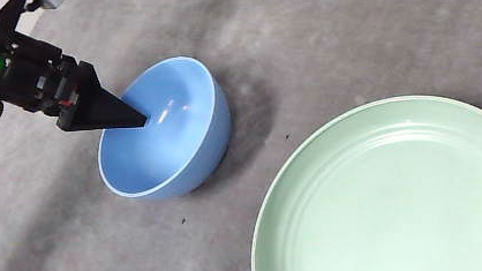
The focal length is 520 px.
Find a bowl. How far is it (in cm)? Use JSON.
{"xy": [164, 159], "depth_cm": 49.6}
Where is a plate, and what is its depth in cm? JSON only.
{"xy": [415, 200], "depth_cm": 35.2}
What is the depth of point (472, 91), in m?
0.363
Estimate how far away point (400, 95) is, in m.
0.393
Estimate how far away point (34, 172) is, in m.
0.631
